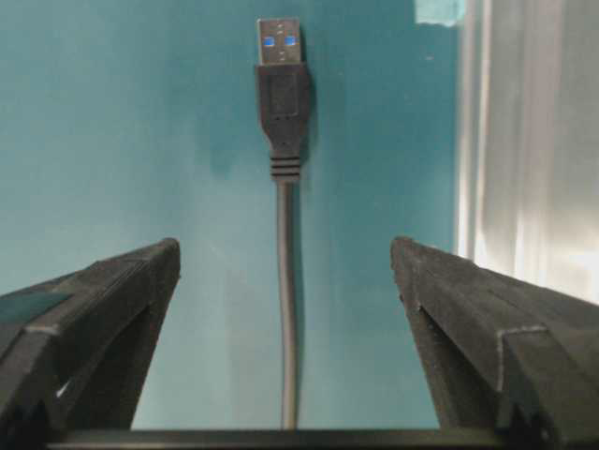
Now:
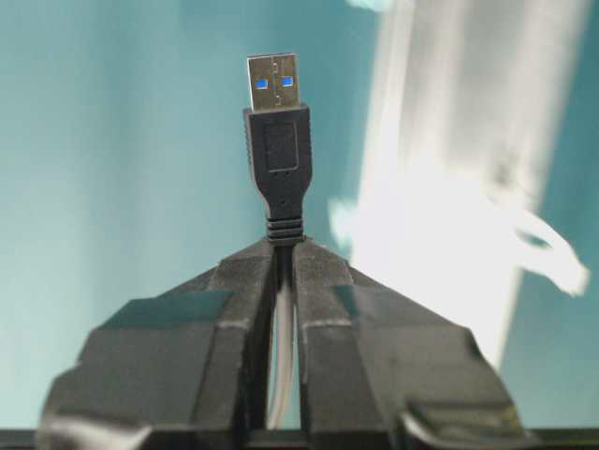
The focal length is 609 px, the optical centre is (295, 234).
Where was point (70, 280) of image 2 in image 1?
[148, 402]
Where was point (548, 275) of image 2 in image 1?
out of view
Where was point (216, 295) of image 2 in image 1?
on the gripper
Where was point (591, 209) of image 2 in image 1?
out of view
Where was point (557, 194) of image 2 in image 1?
out of view
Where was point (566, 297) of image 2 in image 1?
out of view
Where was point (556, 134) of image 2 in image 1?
out of view
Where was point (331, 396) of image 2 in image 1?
on the gripper
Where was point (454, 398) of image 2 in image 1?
out of view
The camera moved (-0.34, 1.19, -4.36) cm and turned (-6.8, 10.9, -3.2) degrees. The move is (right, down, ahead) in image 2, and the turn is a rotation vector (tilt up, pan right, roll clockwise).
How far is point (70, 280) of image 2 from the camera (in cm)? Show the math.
In image 1: (148, 402)
Lens distortion: small
Corrected for the turn = (148, 402) rotated by (6.8, -10.9, 3.2) degrees = (16, 323)
Disparity in x = 16 − 70 = -54 px
Pixels from centre = 16 − 295 = -279 px
Depth = (focal length × move right − pixels from centre × move ahead) ÷ disparity = (609 × (-0.34) − (-279) × (-4.36)) ÷ (-54) = (-207.06 − 1216.44) ÷ (-54) = -1423.5 ÷ (-54) = 26.4 cm
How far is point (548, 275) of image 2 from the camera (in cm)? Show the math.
In image 1: out of view, so can't triangulate
Depth by eye ≈ 28.9 cm
